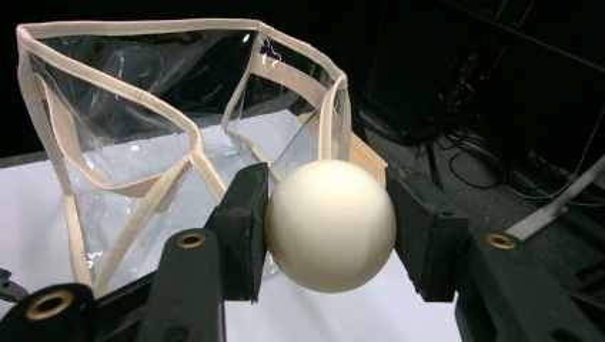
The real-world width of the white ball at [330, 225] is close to 4 centimeters.
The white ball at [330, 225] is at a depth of 8 centimeters.
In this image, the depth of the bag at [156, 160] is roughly 43 centimeters.
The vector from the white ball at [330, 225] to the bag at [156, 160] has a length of 40 centimeters.
